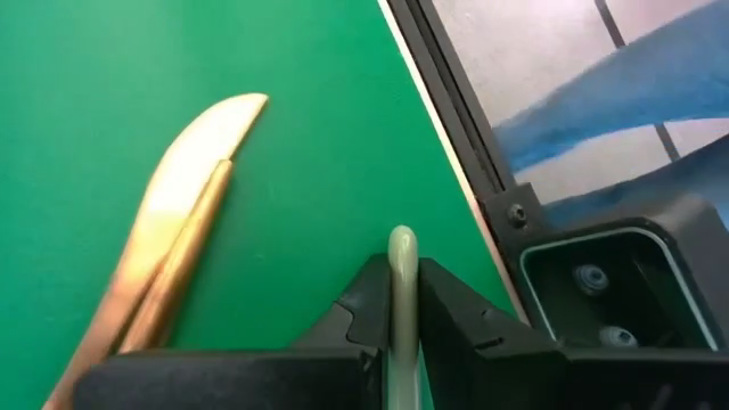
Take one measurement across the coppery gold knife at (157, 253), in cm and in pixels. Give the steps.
Actual size ≈ 1.6 cm
Opposite edges: (127, 239), (190, 269)
Apparent size = √((190 − 127)² + (269 − 239)²) = 70 px
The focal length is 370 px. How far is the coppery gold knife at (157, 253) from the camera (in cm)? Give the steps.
Distance from the camera = focal length × actual size ÷ apparent size = 370 × 1.6 ÷ 70 = 8.5 cm
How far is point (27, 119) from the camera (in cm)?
8.1
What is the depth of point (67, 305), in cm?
7.7
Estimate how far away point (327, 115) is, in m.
0.10
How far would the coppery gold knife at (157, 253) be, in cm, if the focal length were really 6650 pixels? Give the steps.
Distance from the camera = focal length × actual size ÷ apparent size = 6650 × 1.6 ÷ 70 = 152.0 cm
